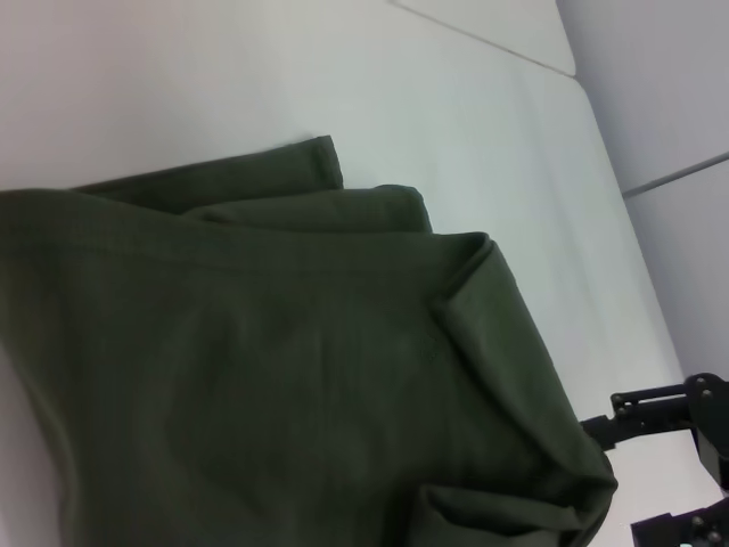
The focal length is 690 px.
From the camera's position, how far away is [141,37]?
32.3 cm

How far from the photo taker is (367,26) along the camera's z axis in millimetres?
478

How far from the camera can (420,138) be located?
48.8cm

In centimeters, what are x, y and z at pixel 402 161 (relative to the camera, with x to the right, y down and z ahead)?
(3.0, -7.8, 46.1)

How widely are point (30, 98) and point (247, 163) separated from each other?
105 millimetres

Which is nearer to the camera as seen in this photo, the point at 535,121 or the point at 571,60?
the point at 535,121

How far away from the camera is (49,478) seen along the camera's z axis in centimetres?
23.5

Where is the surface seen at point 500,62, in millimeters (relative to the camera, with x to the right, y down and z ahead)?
(131, -198, 638)

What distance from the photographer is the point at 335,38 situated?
44.5 centimetres

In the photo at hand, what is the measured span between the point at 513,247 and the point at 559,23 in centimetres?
38.9

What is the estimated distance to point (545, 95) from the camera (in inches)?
27.54

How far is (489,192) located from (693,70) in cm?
36.4

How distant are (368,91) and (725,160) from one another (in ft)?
1.563

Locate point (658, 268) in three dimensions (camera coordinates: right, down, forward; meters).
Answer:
(0.341, -0.011, 0.792)

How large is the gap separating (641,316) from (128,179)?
1.895 feet

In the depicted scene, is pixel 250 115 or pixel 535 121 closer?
pixel 250 115

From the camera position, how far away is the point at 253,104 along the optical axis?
366 millimetres

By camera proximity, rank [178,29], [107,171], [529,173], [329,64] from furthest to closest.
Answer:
[529,173]
[329,64]
[178,29]
[107,171]

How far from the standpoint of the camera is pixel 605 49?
804 millimetres

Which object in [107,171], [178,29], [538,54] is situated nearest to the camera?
[107,171]

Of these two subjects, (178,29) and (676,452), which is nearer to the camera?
(178,29)

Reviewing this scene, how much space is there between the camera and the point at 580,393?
55.4 cm

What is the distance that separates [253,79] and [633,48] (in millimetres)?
572
